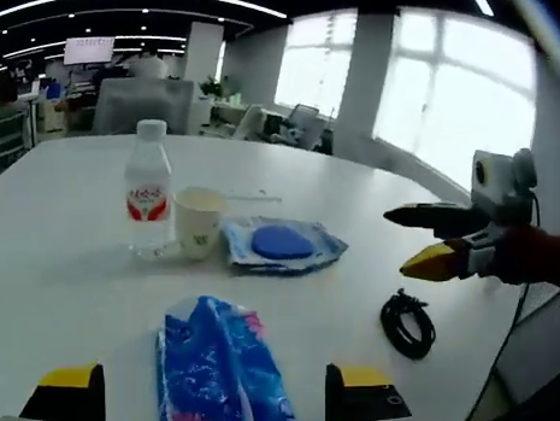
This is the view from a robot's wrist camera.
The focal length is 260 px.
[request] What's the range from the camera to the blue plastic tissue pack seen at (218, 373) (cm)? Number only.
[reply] 16.3
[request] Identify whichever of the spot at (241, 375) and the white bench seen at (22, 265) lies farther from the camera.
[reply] white bench seen at (22, 265)
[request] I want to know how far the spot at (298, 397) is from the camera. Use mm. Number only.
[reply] 186
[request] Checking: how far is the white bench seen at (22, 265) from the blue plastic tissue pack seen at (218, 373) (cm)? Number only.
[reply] 30.3
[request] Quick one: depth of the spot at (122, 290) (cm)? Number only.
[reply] 23.5
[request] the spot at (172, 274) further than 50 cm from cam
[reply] Nope
